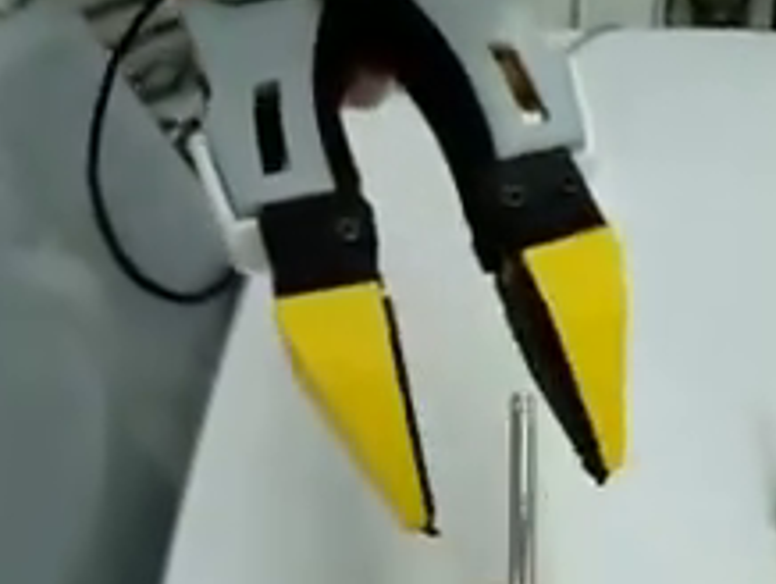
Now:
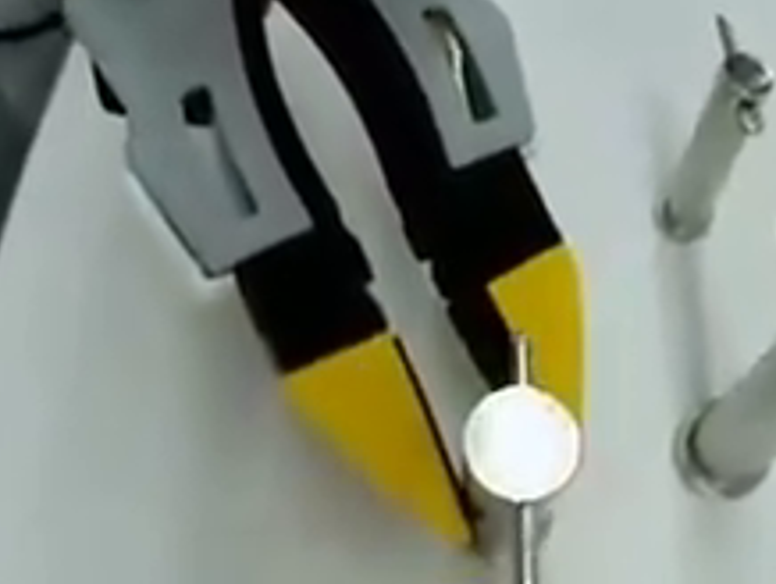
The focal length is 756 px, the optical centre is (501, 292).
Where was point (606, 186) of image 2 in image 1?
[724, 490]
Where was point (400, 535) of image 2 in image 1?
out of view
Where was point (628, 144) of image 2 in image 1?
[742, 460]
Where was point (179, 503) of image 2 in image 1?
out of view
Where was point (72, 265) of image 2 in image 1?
out of view
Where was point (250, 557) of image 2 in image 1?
out of view
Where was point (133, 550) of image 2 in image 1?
out of view
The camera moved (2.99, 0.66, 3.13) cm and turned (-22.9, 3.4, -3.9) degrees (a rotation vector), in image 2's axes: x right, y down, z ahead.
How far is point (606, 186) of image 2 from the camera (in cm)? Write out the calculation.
Same point in image 1: (724, 490)
Lens distortion: too large to triangulate
Estimated depth ≈ 22.5 cm
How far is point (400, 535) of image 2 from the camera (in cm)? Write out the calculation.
Same point in image 1: out of view, so can't triangulate
Estimated depth ≈ 17.4 cm
